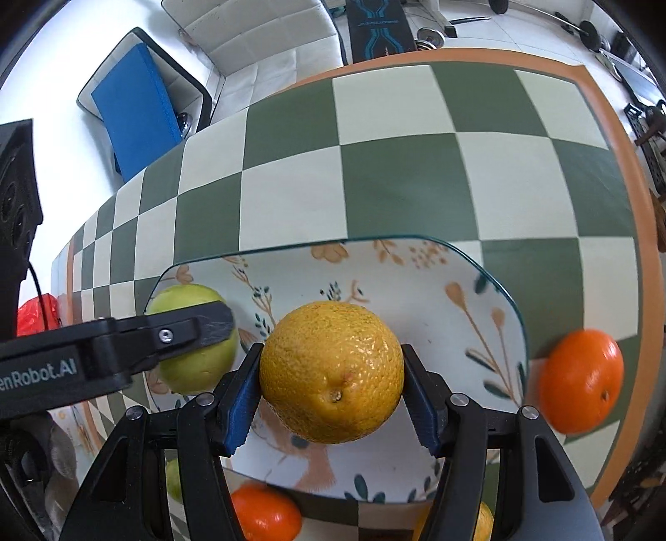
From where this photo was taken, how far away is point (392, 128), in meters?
About 0.145 meters.
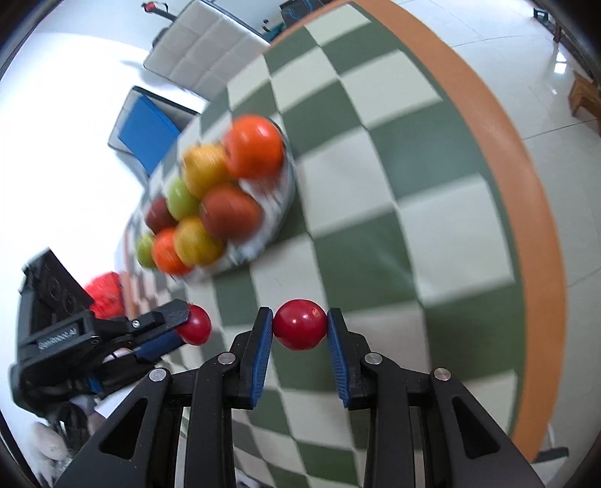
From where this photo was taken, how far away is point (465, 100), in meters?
About 0.124 meters.
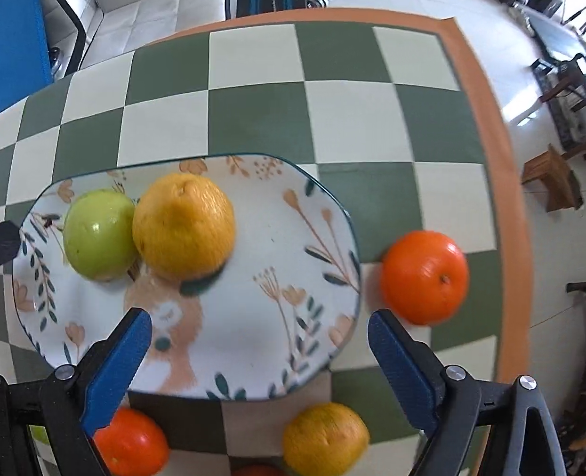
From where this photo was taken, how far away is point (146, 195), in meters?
About 0.139 meters.
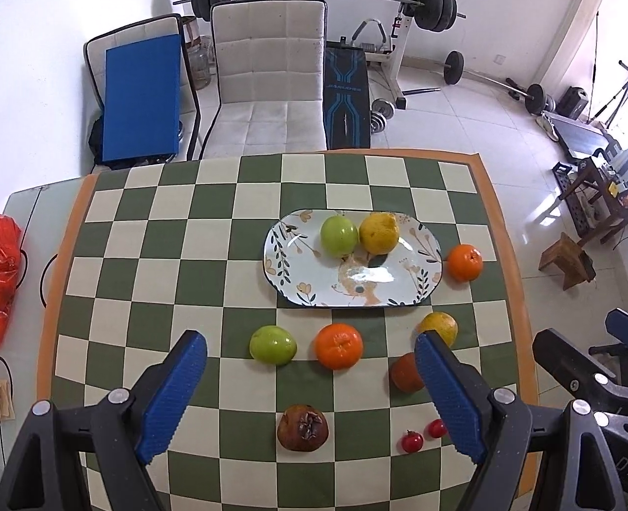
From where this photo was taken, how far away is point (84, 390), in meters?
About 0.343 meters.
